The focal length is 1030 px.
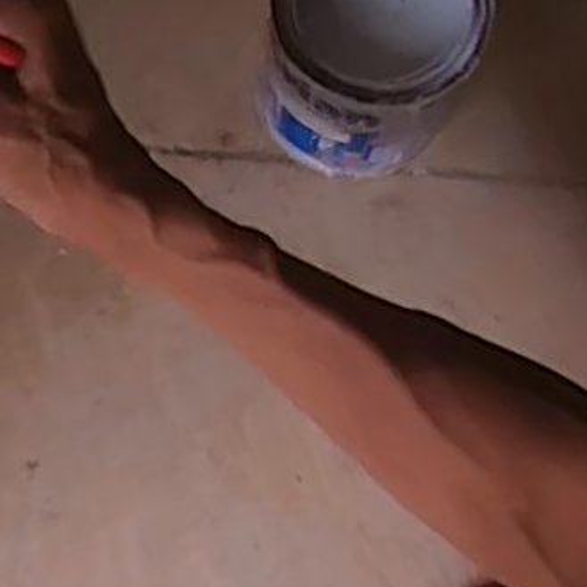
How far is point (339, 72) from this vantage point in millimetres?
487

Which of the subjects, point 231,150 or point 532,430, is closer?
point 532,430

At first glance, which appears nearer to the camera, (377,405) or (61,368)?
(377,405)

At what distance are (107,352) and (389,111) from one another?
204mm

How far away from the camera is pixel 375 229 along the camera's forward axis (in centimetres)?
58.4

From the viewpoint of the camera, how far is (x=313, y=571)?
1.827 feet

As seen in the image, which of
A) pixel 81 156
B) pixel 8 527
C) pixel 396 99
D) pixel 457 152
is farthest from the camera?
pixel 457 152

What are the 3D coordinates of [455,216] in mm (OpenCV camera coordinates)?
(90, -44, 585)

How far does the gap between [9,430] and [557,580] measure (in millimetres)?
302

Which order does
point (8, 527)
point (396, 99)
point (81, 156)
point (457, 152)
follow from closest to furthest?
point (81, 156) → point (396, 99) → point (8, 527) → point (457, 152)

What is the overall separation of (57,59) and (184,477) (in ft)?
0.881

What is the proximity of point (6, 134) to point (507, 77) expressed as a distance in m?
0.349

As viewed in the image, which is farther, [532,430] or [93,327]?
[93,327]

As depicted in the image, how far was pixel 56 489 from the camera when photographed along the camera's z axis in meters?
0.550

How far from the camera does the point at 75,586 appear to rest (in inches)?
21.32

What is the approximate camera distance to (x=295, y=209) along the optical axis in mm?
582

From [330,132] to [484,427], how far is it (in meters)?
0.209

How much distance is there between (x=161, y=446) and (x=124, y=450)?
0.020 m

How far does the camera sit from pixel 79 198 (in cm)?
37.1

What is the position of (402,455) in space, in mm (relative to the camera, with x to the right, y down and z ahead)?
(39, 58, 383)

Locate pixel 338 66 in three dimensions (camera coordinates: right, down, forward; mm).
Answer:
(21, -109, 492)

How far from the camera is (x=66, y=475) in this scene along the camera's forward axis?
553 millimetres

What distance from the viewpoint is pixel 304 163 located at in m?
0.591
